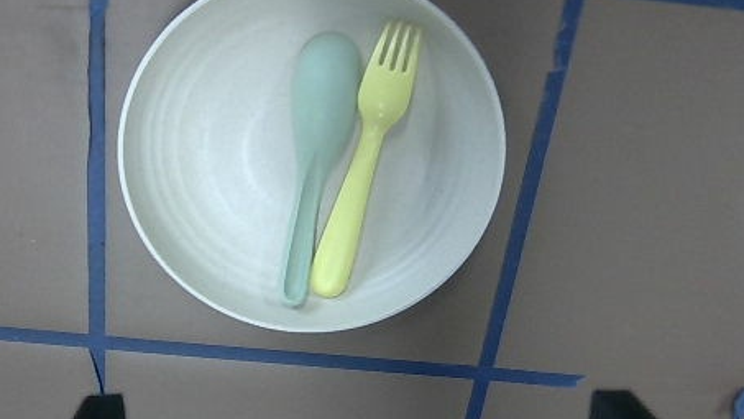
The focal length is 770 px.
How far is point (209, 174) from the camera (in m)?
0.419
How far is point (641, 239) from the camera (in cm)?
44.4
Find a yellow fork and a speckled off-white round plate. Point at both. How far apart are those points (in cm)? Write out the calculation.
Yellow fork: at (388, 82), depth ~ 38.5 cm
Speckled off-white round plate: at (206, 120), depth ~ 40.9 cm
Offset across the image ~ 9.5 cm
Depth offset = 40.9 - 38.5 = 2.4 cm
Distance = sqrt(offset across the image**2 + depth offset**2) = sqrt(9.5**2 + 2.4**2) = 9.8 cm
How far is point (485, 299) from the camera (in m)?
0.459
